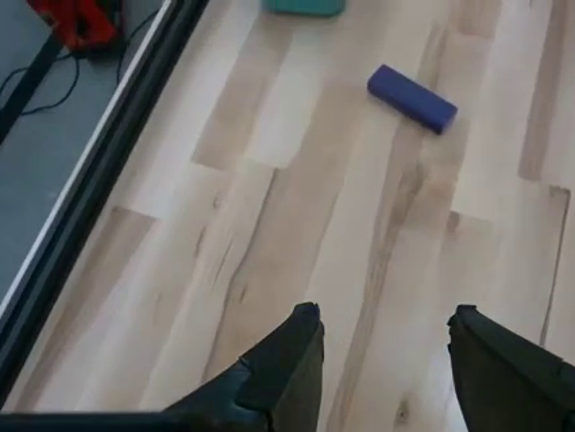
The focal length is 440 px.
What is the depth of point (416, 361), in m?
0.310
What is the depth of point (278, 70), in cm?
39.2
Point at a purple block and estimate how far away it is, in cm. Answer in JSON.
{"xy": [393, 87], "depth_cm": 36.4}
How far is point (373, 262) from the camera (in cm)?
33.4
